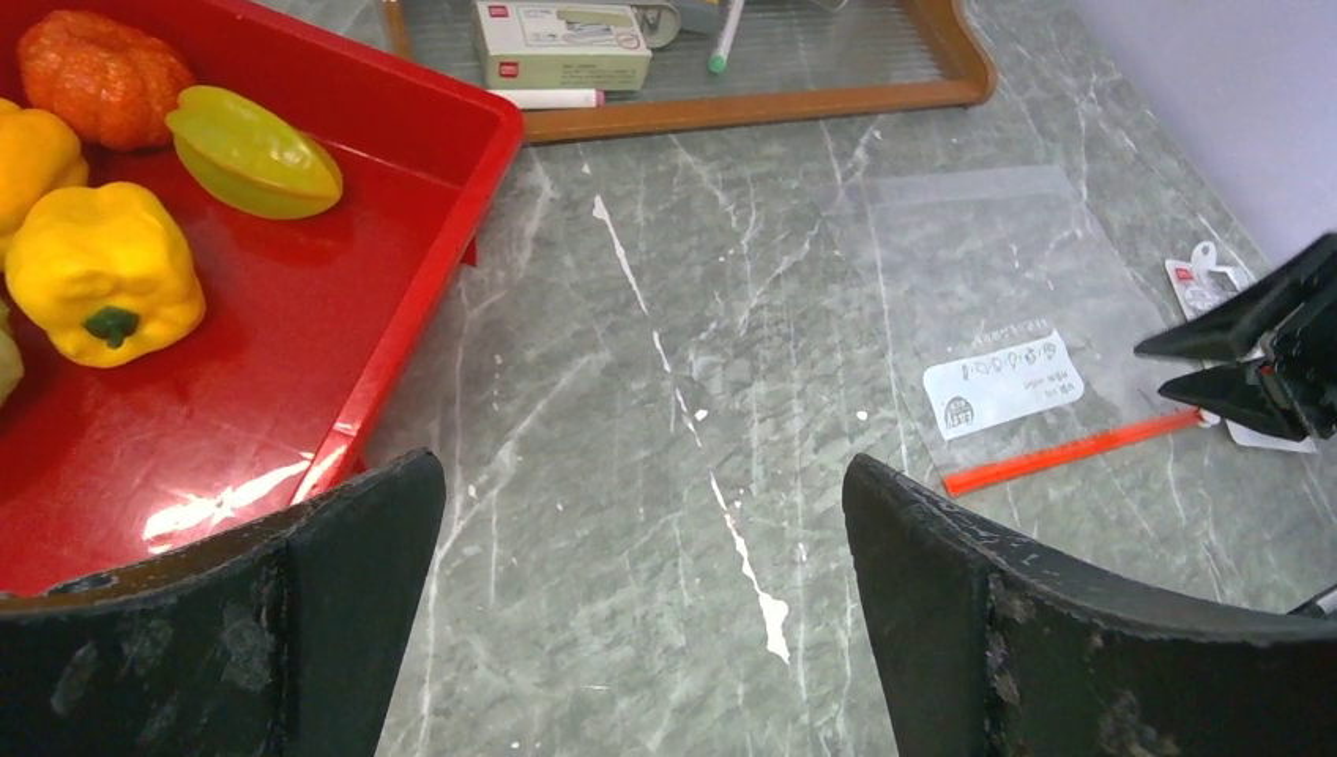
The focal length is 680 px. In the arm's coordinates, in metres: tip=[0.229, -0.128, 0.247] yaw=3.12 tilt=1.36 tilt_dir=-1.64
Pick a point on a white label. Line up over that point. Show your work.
White label: pixel (995, 387)
Where the gripper would land: (552, 615)
Error right in the image ≈ 0.304 m
Error up in the image ≈ 0.169 m
Image right, in the arm's axes = (cos(yaw), sin(yaw)) = (cos(3.12), sin(3.12)) = (-1.000, 0.022)
Image up, in the arm's axes = (-sin(yaw), cos(yaw)) = (-0.022, -1.000)
Move = error right × image right + error up × image up = 0.304 × (-1.000, 0.022) + 0.169 × (-0.022, -1.000) = (-0.308, -0.162) m
Goal = tip + move = (0.229, -0.128) + (-0.308, -0.162) = (-0.079, -0.290) m
Distance to move = √((-0.308)² + (-0.162)²) = 0.348 m
Lined up before the move (within 0.02 m)? 0.348 ≥ 0.02, so no
